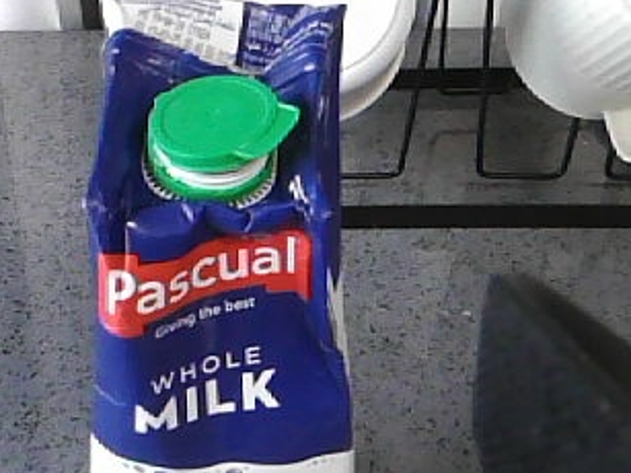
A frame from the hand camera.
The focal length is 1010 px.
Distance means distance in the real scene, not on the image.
Determine the distance from pixel (451, 447) to pixel (321, 299). 18 centimeters
Could you figure out which of pixel (109, 346) and pixel (543, 179) is farther away? Pixel (543, 179)
How far is pixel (235, 62) to pixel (543, 179)? 31 centimeters
What depth does the camera see pixel (418, 406) at? 42 centimeters
Need to know the nearer one: pixel (451, 447) or pixel (299, 70). Pixel (299, 70)
Tell me how far into the scene pixel (235, 62) sits, measured from the camera. 25 centimeters
What distance separates pixel (299, 70) from pixel (109, 346)? 8 centimeters
For this image, determine the depth of pixel (321, 299). 24 centimeters
